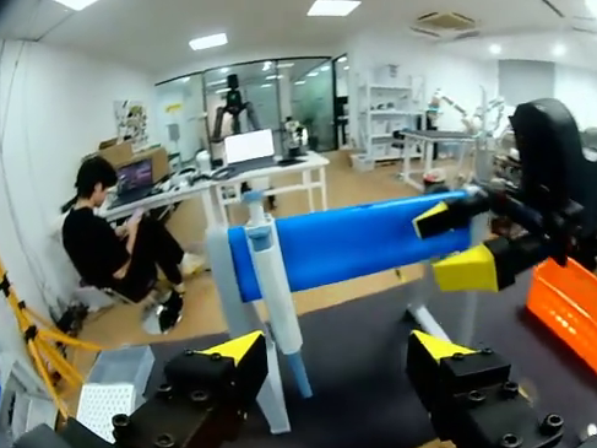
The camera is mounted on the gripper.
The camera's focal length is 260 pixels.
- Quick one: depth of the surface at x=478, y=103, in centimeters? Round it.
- Roughly 428cm
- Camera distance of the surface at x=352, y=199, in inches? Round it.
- Roughly 120in
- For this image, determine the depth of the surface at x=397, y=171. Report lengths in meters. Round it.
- Roughly 3.96m
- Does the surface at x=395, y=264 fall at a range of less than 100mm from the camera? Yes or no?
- No
